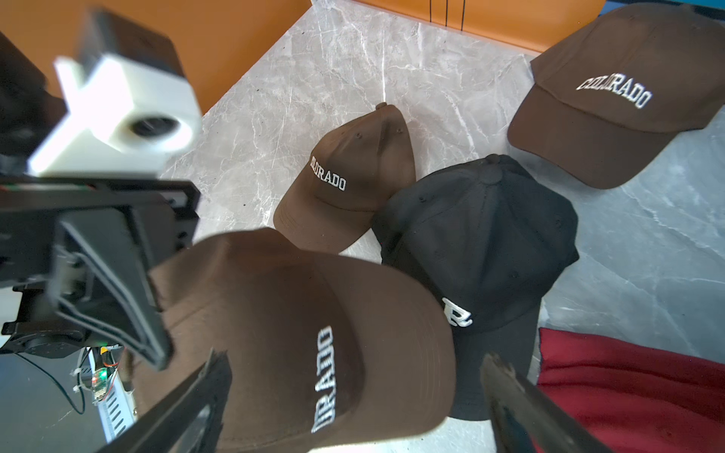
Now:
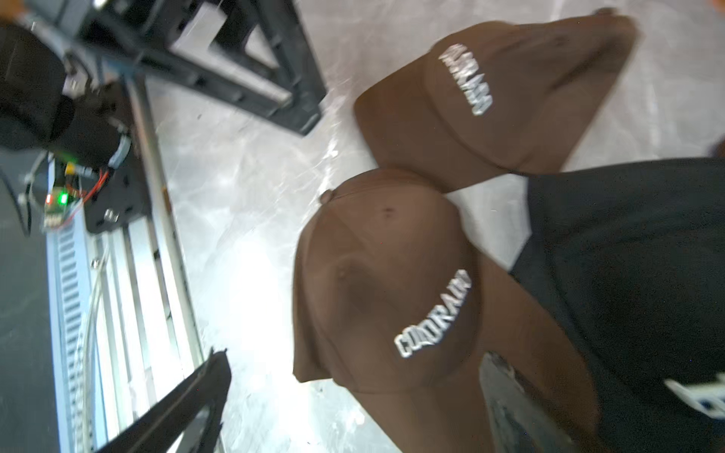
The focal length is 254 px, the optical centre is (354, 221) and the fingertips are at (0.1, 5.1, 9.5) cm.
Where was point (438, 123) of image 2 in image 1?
[325, 204]
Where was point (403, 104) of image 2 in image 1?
[300, 203]
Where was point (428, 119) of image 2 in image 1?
[318, 205]
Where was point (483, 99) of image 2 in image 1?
[340, 181]
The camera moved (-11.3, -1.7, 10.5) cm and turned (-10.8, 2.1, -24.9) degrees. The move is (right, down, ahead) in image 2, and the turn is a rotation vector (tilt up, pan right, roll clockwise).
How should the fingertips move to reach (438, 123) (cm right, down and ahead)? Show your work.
Match in image 1: (325, 204)
Lens distortion: small
Corrected for the turn = (325, 204) rotated by (10.8, -2.1, 24.9) degrees = (335, 143)
Disparity in x = 335 - 438 = -103 px
Pixels from centre = 335 - 354 = -19 px
Depth = (focal length · move right - pixels from centre · move ahead) / disparity = (254 · (-11.3) - (-19) · 10.5) / (-103) = (-2870.2 - (-199.5)) / (-103) = -2670.7 / (-103) = 25.9 cm
Right of the camera ≈ 8.6 cm
Down from the camera ≈ -9.3 cm
Offset = (right, down, depth) - fingertips = (8.6, -9.3, 25.9) - (0.1, 5.1, 9.5) = (8.5, -14.4, 16.4) cm
Between the fingers? no
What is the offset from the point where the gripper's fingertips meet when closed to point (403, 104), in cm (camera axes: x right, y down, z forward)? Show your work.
Match in image 1: (300, 203)
Lens distortion: small
Corrected for the turn = (300, 203) rotated by (10.8, -2.1, 24.9) degrees = (312, 130)
Disparity in x = 312 - 403 = -91 px
Pixels from centre = 312 - 354 = -42 px
Depth = (focal length · move right - pixels from centre · move ahead) / disparity = (254 · (-11.3) - (-42) · 10.5) / (-91) = (-2870.2 - (-441)) / (-91) = -2429.2 / (-91) = 26.7 cm
Right of the camera ≈ 5.1 cm
Down from the camera ≈ -11.4 cm
Offset = (right, down, depth) - fingertips = (5.1, -11.4, 26.7) - (0.1, 5.1, 9.5) = (5.0, -16.5, 17.2) cm
Between the fingers? no
